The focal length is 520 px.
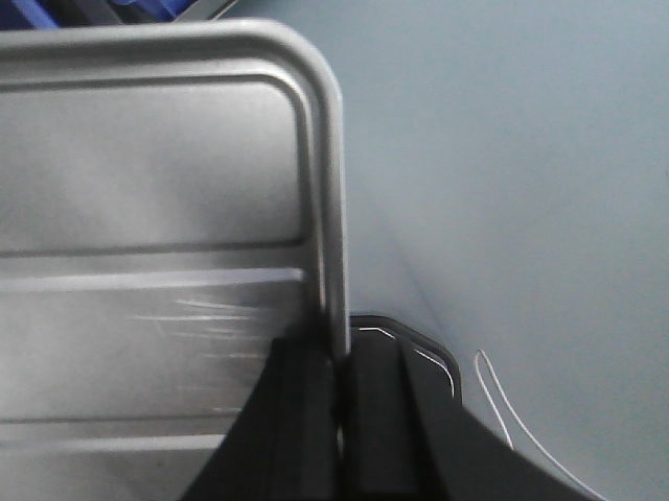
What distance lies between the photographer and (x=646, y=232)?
3.032 ft

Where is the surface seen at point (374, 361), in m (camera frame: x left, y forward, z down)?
(-0.008, 0.096, 0.024)

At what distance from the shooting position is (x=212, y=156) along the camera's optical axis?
0.102m

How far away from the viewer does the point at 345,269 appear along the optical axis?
4.22 inches

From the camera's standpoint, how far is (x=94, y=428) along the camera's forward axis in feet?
0.480

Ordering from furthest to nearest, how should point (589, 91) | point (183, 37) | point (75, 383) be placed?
1. point (589, 91)
2. point (75, 383)
3. point (183, 37)

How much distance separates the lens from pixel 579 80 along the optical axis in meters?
0.905

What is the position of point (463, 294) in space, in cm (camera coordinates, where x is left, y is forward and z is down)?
(-24.2, 96.9, 11.6)

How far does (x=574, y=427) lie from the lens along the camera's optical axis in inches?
37.95

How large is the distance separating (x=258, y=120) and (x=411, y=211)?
89.0cm

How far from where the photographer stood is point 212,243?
0.359 feet

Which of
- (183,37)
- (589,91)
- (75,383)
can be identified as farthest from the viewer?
(589,91)

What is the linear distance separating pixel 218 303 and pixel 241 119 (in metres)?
0.041

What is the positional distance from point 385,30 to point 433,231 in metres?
0.385

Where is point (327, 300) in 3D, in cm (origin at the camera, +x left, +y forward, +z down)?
(0.1, 10.9, 1.4)

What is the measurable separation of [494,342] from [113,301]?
0.949 metres

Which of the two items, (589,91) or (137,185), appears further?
(589,91)

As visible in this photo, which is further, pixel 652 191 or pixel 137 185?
pixel 652 191

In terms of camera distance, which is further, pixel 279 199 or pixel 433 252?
pixel 433 252

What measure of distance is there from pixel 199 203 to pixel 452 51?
0.925m

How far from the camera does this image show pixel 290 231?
0.108 metres

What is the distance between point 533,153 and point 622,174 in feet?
0.534

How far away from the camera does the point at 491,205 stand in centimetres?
92.2
